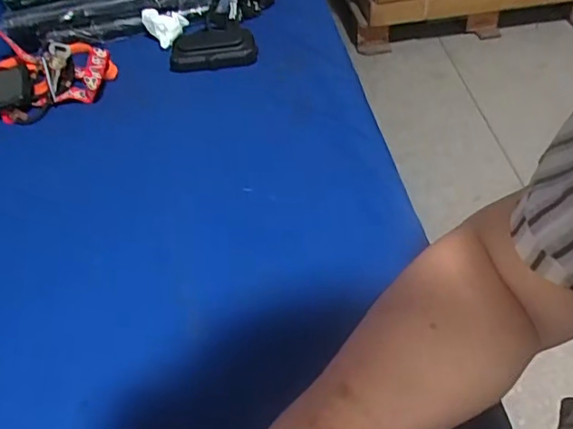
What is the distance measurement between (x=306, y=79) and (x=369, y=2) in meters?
1.673

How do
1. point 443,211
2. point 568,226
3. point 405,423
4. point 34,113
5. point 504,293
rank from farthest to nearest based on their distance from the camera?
point 443,211 → point 34,113 → point 504,293 → point 405,423 → point 568,226

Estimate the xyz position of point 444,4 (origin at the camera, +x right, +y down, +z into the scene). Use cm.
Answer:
(68.0, -90.2, 229.2)

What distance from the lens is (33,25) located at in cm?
71.4

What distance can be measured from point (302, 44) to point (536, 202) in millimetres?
494

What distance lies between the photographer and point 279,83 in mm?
642

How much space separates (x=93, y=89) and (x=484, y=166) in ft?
4.428

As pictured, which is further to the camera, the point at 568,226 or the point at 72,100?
the point at 72,100

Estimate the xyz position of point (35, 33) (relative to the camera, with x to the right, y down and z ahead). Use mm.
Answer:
(-340, -246, 723)

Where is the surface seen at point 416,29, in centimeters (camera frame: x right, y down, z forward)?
(56.7, -80.7, 232.2)

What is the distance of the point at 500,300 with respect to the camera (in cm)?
32.9

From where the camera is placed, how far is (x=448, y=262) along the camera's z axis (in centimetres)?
34.0

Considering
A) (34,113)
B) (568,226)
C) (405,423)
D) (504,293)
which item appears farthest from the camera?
(34,113)

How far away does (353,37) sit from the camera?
2228mm

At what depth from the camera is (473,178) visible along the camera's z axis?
1.648m

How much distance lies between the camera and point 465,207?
1.567 m

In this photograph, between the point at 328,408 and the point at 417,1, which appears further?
the point at 417,1

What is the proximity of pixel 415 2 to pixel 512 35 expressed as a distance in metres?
0.478

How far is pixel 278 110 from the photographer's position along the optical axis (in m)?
0.608

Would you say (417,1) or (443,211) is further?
(417,1)

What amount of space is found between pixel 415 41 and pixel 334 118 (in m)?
1.966

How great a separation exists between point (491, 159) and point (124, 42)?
131.8 centimetres

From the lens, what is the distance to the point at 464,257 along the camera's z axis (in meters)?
0.338
